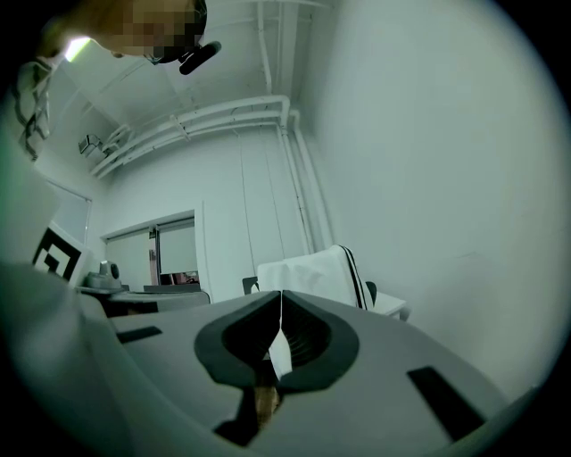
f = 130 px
Input: For this image, determine the depth of the surface at x=193, y=288. Tell me briefly.
Output: The camera is separated from the surface at x=193, y=288 by 1043 millimeters.
Input: Where along the depth axis is the surface at x=276, y=276, counting from the camera? Tell me briefly.
Output: The camera sees the surface at x=276, y=276 at a depth of 368 millimeters.
Input: Straight-line distance, the surface at x=193, y=288 to the surface at x=163, y=253? Tell me briefly.
Output: The surface at x=193, y=288 and the surface at x=163, y=253 are 760 millimeters apart.
